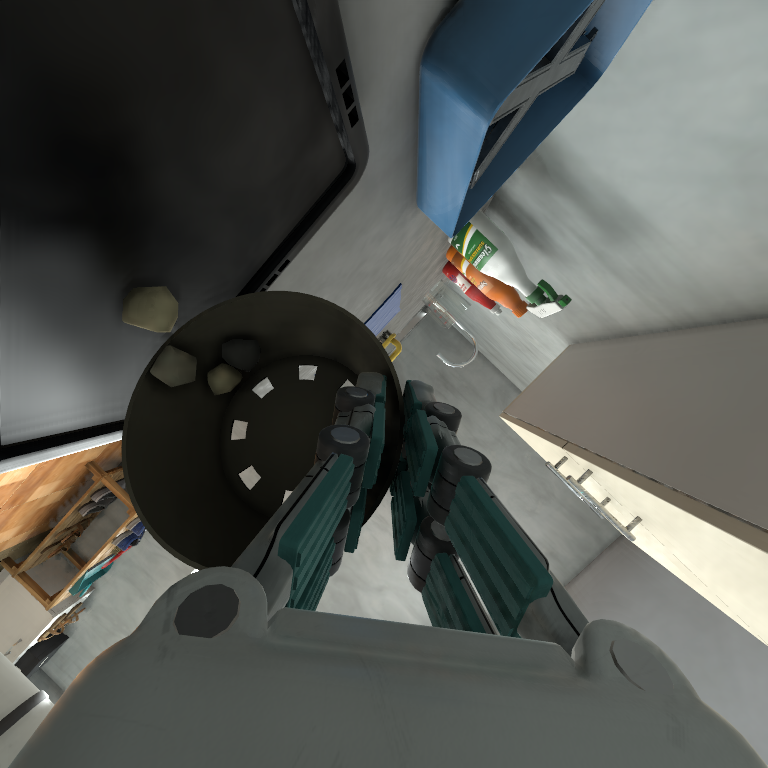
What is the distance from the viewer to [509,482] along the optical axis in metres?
2.27

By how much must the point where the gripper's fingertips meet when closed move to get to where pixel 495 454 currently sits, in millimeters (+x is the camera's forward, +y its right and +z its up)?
(2117, 770, -463)

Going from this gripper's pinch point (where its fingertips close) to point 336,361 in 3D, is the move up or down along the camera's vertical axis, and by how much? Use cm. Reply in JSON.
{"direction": "up", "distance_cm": 3.9}

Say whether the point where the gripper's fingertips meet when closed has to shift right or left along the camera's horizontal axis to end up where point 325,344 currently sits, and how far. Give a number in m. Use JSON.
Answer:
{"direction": "left", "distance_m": 0.036}

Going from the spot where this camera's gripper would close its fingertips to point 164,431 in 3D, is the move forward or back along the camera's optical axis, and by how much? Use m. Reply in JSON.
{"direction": "forward", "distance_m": 0.020}

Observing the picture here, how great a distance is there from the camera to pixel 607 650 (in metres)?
0.05

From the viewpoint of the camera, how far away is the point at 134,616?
8.184ft

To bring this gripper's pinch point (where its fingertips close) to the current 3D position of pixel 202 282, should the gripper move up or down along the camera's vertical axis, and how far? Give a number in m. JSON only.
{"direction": "up", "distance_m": 0.082}

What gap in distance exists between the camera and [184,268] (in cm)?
16.6

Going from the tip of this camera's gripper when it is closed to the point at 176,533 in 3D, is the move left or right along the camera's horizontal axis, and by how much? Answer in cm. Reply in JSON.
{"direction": "left", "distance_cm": 9.2}

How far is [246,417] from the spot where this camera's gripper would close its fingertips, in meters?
0.10

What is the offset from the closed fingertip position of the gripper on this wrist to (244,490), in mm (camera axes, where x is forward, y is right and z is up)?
(46, -84, -38)

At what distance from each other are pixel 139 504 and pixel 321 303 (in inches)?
4.69

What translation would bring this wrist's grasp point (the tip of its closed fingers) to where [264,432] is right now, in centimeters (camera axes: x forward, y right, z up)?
(5.5, -7.5, -0.5)

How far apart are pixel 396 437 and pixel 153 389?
121mm

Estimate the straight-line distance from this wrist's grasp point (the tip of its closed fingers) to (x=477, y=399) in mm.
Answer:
2203

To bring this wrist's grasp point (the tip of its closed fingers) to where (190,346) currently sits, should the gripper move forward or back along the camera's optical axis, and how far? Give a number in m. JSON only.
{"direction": "forward", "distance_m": 0.021}

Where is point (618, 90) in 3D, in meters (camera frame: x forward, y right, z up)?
(0.409, 0.293, 0.367)

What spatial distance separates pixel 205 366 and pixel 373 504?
12.1 centimetres

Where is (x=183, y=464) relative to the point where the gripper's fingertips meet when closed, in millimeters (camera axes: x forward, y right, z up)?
(25, -107, -17)
